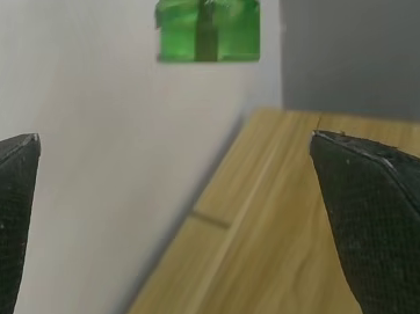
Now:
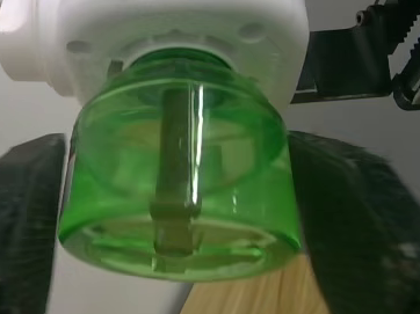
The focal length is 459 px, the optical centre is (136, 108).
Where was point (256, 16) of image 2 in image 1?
moved
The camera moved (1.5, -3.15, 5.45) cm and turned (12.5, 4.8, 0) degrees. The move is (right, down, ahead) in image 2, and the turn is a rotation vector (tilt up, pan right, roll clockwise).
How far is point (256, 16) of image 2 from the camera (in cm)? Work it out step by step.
Same point in image 1: it moved, so can't triangulate
Depth ≈ 8.0 cm
